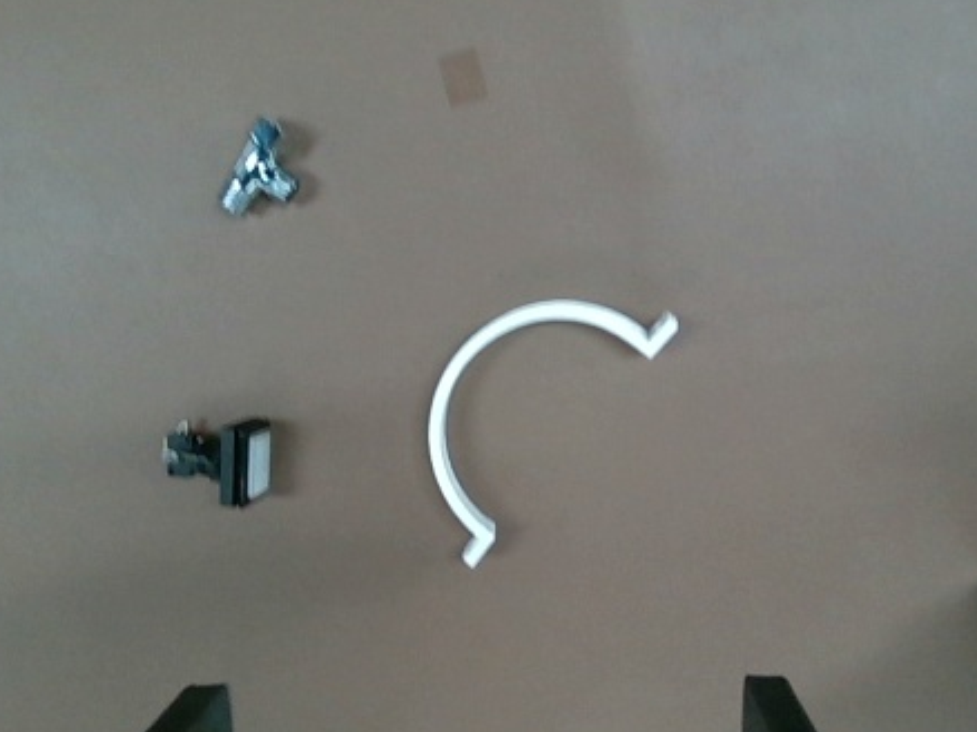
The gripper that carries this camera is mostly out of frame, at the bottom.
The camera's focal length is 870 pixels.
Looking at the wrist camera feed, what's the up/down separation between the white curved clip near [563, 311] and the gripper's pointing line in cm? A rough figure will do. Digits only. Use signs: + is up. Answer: 7
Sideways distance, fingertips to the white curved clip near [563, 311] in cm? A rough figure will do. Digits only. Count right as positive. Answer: 2
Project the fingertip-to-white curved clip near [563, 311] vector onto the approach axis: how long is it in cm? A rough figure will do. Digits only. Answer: 37
